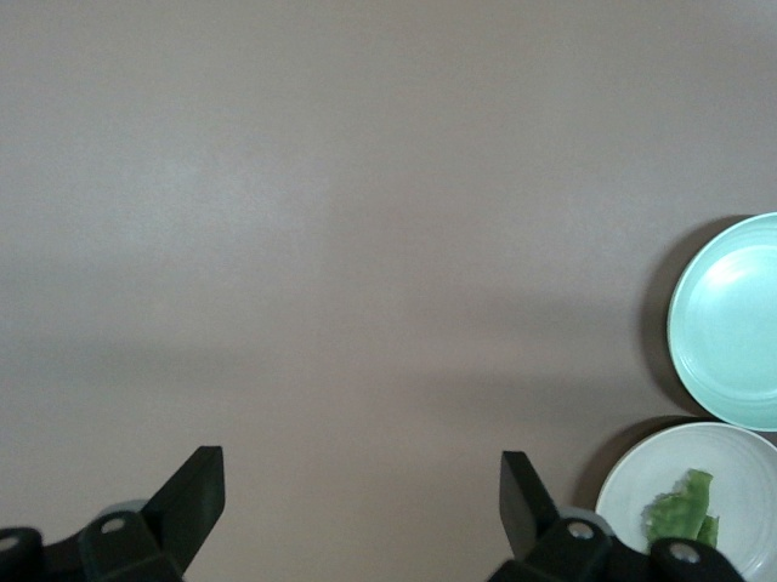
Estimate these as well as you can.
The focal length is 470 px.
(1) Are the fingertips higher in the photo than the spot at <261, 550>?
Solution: Yes.
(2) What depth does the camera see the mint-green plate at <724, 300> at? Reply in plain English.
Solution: The estimated depth of the mint-green plate at <724, 300> from the camera is 43.0 centimeters.
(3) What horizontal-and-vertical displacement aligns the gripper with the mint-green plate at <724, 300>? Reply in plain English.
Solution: In the wrist camera view, aligning the jaws with the mint-green plate at <724, 300> takes a move of 31.6 centimeters right and 3.5 centimeters up.
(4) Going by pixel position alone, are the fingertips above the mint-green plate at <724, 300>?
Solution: No.
